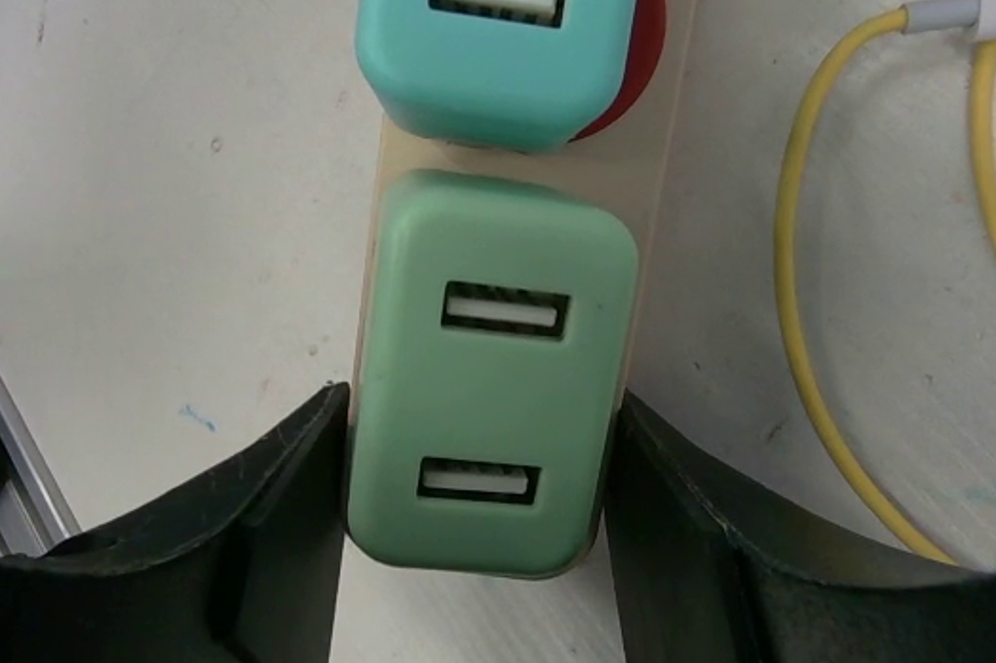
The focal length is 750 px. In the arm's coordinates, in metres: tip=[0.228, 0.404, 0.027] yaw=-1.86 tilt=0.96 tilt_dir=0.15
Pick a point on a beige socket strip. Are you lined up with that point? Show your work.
Beige socket strip: pixel (614, 170)
Where the gripper would land if lowered straight down: (517, 395)
Gap right in the image ~ 0.031 m
Gap up in the image ~ 0.044 m
Image right, in the arm's axes = (cos(yaw), sin(yaw)) = (cos(-1.86), sin(-1.86)) = (-0.285, -0.958)
Image up, in the arm's axes = (-sin(yaw), cos(yaw)) = (0.958, -0.285)
Move = gap right * image right + gap up * image up = 0.031 * (-0.285, -0.958) + 0.044 * (0.958, -0.285) = (0.033, -0.042) m
New position = tip + move = (0.228, 0.404) + (0.033, -0.042) = (0.261, 0.362) m
Distance to move = sqrt(0.033**2 + (-0.042)**2) = 0.053 m
Lined up (within 0.02 m)? 0.053 >= 0.02, so no
